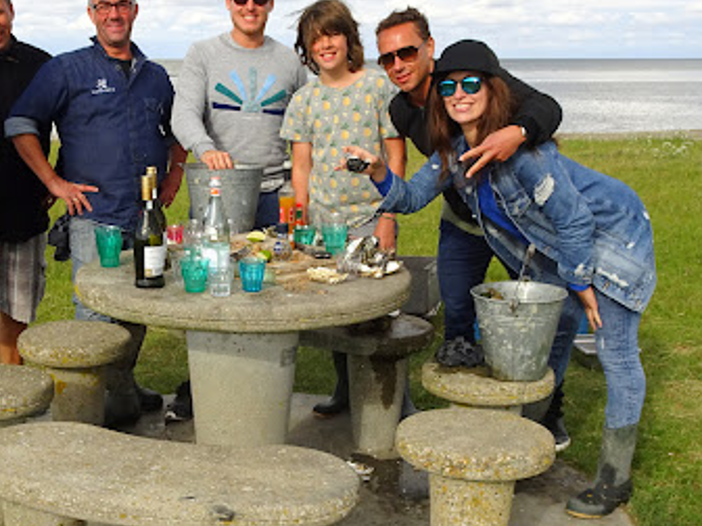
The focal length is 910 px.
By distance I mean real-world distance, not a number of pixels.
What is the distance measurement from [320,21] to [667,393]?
3542 mm

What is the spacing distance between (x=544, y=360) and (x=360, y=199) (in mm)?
1423

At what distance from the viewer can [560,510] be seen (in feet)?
15.0

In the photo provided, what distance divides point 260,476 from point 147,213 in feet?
4.69

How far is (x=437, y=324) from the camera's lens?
782 centimetres

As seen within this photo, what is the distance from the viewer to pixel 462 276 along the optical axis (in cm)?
523

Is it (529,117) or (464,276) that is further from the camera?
(464,276)

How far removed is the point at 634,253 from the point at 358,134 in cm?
153

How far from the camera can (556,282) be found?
4.54 meters

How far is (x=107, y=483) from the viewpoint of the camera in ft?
9.62

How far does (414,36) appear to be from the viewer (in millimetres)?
4658

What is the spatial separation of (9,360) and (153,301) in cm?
257

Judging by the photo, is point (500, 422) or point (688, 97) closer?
point (500, 422)

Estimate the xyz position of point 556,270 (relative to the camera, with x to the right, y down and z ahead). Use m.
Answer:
(0.98, 0.04, 4.54)

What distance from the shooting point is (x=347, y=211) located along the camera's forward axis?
4975mm

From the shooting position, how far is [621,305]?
430 centimetres

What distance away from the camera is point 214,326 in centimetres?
351

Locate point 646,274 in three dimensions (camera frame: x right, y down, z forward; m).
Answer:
(1.31, 0.06, 4.24)

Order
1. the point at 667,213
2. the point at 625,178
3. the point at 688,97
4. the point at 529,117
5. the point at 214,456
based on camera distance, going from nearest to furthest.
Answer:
the point at 214,456 → the point at 529,117 → the point at 667,213 → the point at 625,178 → the point at 688,97

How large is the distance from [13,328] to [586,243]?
358 cm

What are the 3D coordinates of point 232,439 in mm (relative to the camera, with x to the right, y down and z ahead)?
(-544, 814, 4139)

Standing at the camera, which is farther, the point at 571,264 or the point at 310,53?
the point at 310,53

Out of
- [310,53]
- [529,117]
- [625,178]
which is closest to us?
[529,117]
